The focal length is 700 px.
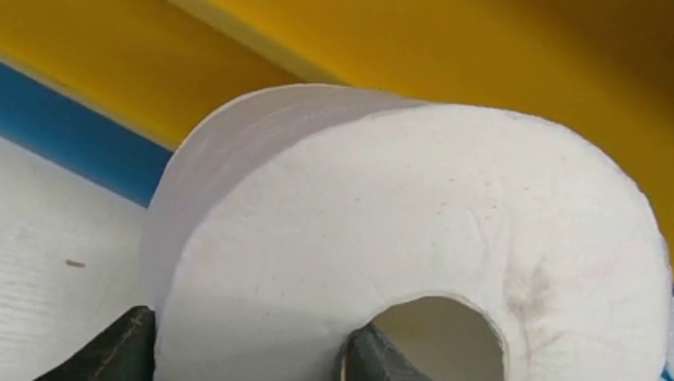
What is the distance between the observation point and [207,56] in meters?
0.364

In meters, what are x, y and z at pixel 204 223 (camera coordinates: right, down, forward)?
(-0.023, 0.006, 0.120)

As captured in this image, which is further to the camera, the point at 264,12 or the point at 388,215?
the point at 264,12

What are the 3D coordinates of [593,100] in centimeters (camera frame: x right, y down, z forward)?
(10.1, -3.5, 28.8)

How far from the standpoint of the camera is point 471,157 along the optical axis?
131mm

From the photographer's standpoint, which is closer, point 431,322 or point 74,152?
point 431,322

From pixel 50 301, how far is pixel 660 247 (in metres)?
0.389

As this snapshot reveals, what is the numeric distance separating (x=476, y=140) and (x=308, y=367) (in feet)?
0.172

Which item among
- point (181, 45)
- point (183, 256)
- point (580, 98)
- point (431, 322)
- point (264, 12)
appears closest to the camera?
point (183, 256)

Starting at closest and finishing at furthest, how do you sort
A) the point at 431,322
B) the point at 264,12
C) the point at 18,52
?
1. the point at 431,322
2. the point at 264,12
3. the point at 18,52

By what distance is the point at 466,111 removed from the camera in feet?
0.424

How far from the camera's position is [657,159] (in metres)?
0.296

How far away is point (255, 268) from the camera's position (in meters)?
0.123

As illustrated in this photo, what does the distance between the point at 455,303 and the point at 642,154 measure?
187 mm

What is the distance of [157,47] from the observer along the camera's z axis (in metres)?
0.354

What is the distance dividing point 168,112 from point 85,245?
0.503 ft

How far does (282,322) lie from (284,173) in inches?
1.09

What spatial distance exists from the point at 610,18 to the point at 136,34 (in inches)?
8.63

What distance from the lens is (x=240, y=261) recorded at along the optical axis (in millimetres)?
123

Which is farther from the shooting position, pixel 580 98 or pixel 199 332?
pixel 580 98

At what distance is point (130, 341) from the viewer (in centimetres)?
11.6

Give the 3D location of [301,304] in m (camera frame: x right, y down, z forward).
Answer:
(-0.007, 0.021, 0.127)

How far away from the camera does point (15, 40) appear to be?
0.323 metres
